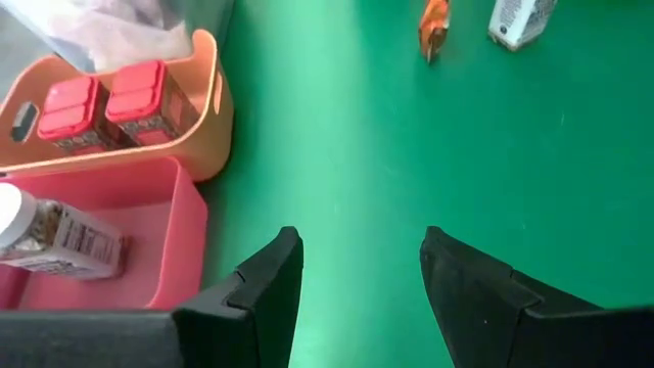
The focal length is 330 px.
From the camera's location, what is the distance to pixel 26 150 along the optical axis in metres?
0.314

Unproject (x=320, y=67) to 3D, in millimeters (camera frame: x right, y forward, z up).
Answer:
(-12, 393, 142)

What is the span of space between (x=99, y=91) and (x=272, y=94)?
167 millimetres

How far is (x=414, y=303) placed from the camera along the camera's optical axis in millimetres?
251

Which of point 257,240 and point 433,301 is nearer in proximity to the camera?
point 433,301

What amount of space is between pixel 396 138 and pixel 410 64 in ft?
0.345

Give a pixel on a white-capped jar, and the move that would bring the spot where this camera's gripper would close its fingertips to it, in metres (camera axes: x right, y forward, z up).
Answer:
(51, 237), offset (-0.206, 0.120, -0.016)

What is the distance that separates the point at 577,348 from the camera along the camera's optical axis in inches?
1.82

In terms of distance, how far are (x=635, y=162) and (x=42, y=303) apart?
0.533 meters

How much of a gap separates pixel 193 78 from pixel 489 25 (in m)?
0.336

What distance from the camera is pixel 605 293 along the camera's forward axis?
0.238m

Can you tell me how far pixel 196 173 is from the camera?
0.989 ft

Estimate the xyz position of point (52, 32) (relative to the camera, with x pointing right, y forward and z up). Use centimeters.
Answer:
(-27.3, 32.2, 15.2)

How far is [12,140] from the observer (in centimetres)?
30.6

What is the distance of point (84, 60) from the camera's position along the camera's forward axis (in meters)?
0.353

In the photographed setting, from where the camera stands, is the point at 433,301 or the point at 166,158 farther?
the point at 166,158

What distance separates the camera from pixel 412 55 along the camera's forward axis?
382mm

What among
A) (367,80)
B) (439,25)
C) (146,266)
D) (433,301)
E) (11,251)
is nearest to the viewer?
(433,301)
